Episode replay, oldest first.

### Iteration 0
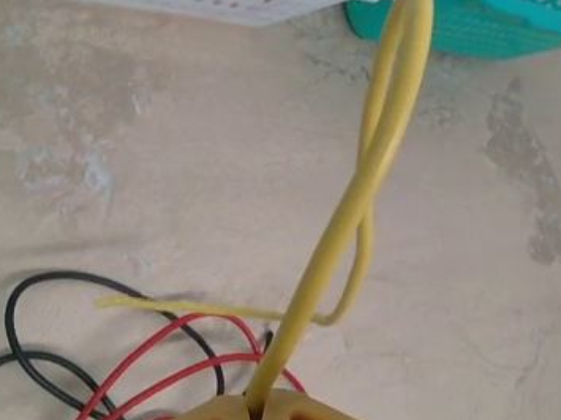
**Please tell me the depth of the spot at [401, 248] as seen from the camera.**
39.2 cm


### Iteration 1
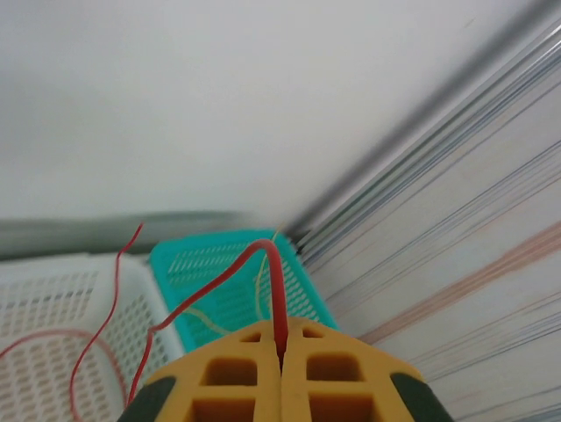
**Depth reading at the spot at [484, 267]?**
60.8 cm

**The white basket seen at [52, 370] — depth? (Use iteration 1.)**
36.6 cm

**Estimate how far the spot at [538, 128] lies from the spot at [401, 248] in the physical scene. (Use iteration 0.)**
24.4 cm


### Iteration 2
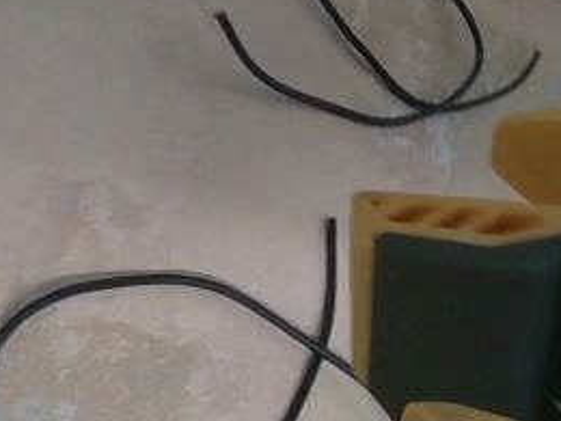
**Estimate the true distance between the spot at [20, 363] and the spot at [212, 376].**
6.3 cm

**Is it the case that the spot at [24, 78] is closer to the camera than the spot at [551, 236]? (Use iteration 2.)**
Nope


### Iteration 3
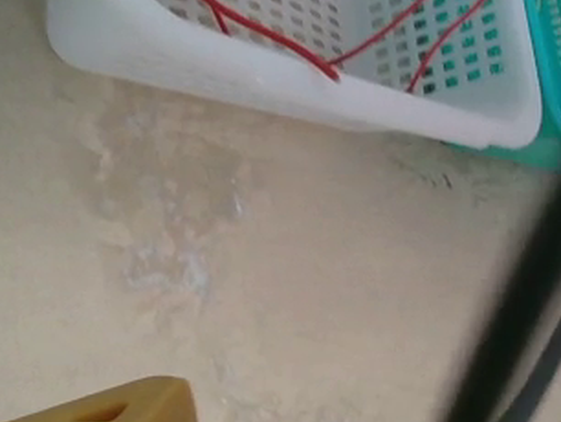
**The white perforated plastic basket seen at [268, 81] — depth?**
24.2 cm

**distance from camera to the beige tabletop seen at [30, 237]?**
28.9 cm

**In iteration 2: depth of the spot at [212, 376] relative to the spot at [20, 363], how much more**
3.6 cm

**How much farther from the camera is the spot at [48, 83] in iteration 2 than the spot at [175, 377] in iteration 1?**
18.3 cm

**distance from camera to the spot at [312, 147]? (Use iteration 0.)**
36.5 cm

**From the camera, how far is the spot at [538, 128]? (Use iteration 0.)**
55.7 cm

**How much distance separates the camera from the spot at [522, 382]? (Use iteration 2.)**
14.5 cm

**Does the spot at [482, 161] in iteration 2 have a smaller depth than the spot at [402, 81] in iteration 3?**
Yep

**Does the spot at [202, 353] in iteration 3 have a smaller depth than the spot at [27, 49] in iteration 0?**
Nope

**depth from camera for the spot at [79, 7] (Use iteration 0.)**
28.9 cm

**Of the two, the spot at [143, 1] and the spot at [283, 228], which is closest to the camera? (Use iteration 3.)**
The spot at [143, 1]

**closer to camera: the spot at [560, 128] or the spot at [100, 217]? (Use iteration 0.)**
The spot at [100, 217]

